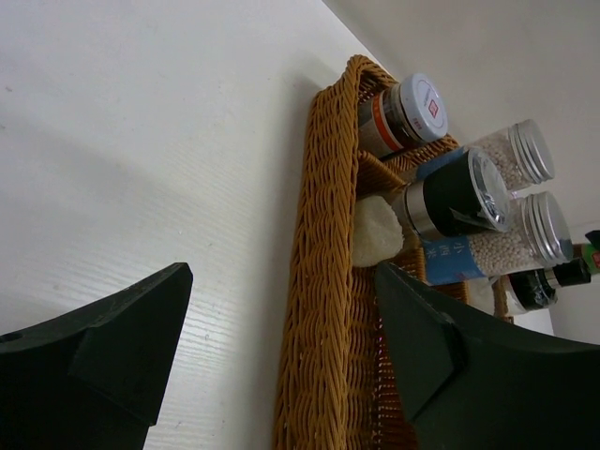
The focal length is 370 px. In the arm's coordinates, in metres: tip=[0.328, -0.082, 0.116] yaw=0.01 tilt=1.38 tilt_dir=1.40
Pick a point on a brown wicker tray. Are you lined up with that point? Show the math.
Brown wicker tray: at (338, 402)
Going straight down, the gripper lands at: (168, 311)
Offset right in the image ~ 0.080 m
Offset up in the image ~ -0.050 m
Image right, in the arm's axes = (cos(yaw), sin(yaw)) = (cos(0.01), sin(0.01)) = (1.000, 0.010)
Image up, in the arm's axes = (-sin(yaw), cos(yaw)) = (-0.010, 1.000)
Move = offset right * image right + offset up * image up = 0.080 * (1.000, 0.010) + (-0.050) * (-0.010, 1.000) = (0.081, -0.049) m
Goal = tip + move = (0.328, -0.082) + (0.081, -0.049) = (0.409, -0.131) m
Length of the move = sqrt(0.081**2 + (-0.049)**2) = 0.095 m
Lined up (within 0.02 m)? 0.095 >= 0.02, so no
